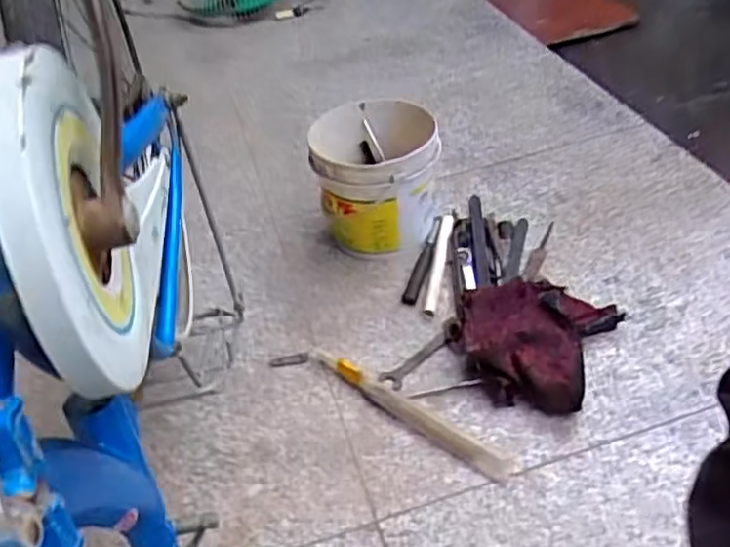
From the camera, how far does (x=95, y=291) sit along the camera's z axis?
13.36 inches

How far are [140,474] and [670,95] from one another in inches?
53.54

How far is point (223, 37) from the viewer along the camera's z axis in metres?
1.654

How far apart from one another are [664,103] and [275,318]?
0.963 m

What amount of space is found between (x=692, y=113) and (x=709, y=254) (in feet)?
1.807

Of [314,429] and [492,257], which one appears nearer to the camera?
[314,429]

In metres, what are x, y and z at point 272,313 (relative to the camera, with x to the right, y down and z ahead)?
(-0.140, 0.060, 1.052)

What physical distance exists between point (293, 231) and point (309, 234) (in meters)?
0.029

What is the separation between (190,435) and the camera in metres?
0.909

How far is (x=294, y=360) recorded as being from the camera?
977 millimetres

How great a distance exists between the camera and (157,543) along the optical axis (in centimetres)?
54.1

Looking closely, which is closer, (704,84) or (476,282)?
(476,282)

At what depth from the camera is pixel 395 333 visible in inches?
38.86

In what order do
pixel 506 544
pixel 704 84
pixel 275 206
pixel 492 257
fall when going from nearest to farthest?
1. pixel 506 544
2. pixel 492 257
3. pixel 275 206
4. pixel 704 84

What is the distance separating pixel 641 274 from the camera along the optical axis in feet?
3.287

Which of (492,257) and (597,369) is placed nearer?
(597,369)

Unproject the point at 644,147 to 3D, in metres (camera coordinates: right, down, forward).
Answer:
(0.486, -0.220, 1.205)

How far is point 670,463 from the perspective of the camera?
78.8 centimetres

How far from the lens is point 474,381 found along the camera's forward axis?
0.913 metres

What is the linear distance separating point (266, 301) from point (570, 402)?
18.84 inches

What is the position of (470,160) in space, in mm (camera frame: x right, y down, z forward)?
(190, -203, 1246)

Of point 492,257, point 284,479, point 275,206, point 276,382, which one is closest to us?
point 284,479

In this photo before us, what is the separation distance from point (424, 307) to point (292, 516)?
1.170ft
